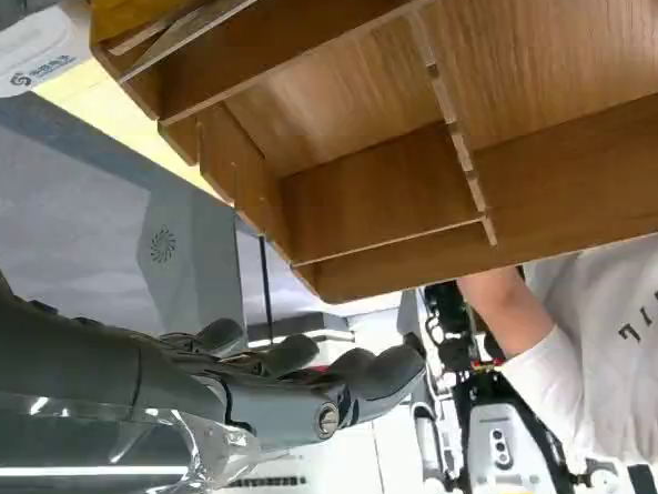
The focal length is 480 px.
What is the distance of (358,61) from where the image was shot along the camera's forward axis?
0.707ft

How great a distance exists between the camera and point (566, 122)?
249 mm

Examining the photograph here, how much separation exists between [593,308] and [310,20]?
2.649 ft

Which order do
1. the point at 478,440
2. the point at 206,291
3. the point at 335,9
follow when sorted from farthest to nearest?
the point at 478,440 > the point at 206,291 > the point at 335,9

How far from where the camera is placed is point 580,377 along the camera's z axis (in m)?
0.798

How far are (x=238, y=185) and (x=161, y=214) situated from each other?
3.700ft

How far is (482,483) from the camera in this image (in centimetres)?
173.2

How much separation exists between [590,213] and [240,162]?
16.4 cm

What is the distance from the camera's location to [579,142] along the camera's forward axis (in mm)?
242

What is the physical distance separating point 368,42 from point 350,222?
0.084 m

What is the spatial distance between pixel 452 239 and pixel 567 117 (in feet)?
0.266

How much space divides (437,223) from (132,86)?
5.59 inches

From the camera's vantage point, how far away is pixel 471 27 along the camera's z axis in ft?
0.665

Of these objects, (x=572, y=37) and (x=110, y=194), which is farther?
(x=110, y=194)

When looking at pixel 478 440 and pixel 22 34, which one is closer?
pixel 22 34

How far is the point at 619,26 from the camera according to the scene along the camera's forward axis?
209mm

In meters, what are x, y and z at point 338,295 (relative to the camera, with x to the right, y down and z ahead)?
(0.005, 0.027, 0.269)

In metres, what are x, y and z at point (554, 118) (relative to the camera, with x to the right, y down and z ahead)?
(0.110, -0.063, 0.246)

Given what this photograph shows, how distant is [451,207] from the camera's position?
0.744 feet

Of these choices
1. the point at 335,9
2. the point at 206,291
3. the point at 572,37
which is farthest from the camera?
the point at 206,291

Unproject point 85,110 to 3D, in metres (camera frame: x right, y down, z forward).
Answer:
(-0.155, -0.087, 0.291)

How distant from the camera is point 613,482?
1.615 meters

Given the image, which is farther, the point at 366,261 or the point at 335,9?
the point at 366,261
